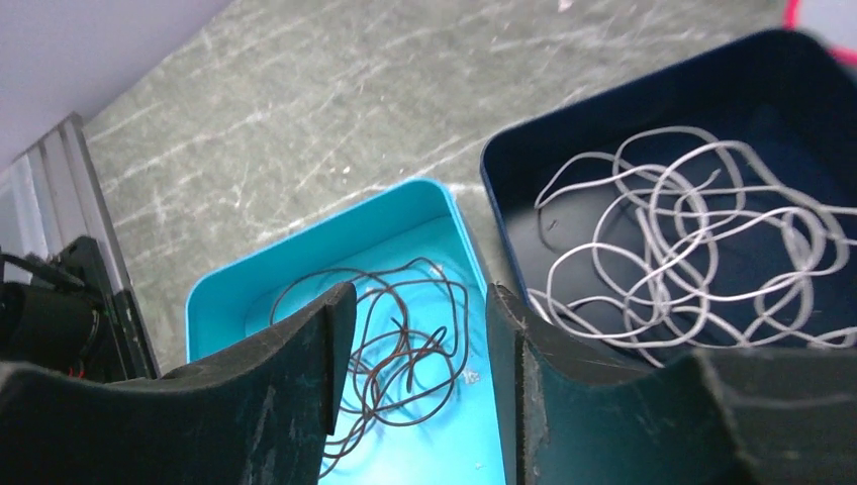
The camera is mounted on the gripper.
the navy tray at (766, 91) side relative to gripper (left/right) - Right.
